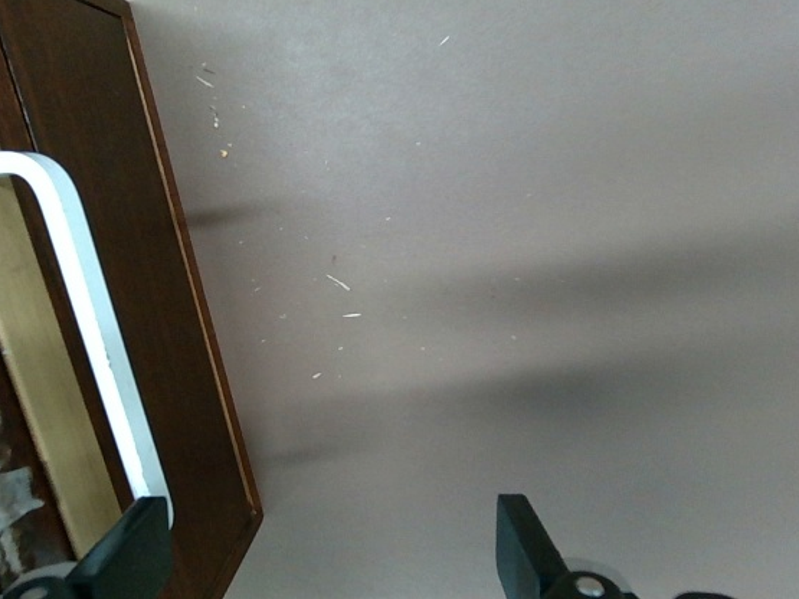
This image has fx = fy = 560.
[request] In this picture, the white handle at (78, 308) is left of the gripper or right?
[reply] It's left for the white handle at (78, 308).
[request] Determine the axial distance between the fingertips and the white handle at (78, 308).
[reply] Approx. 4.2 cm.
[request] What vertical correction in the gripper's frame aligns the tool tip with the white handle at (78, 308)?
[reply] Move 5.8 cm up.
